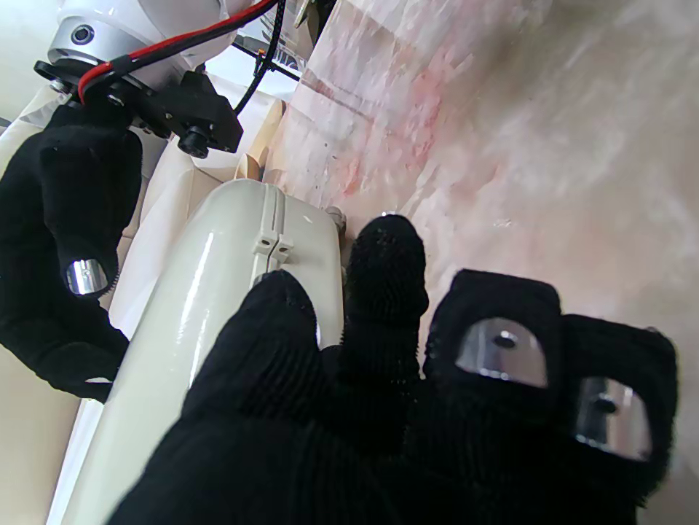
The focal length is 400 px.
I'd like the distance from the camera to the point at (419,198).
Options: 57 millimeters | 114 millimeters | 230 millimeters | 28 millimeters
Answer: 230 millimeters
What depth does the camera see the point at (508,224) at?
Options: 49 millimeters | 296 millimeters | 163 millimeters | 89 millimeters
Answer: 163 millimeters
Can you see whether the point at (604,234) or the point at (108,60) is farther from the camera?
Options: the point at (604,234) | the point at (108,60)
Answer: the point at (108,60)
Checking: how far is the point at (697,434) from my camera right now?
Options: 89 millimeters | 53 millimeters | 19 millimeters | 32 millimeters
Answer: 89 millimeters
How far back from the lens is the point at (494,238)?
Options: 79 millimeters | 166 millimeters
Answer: 166 millimeters
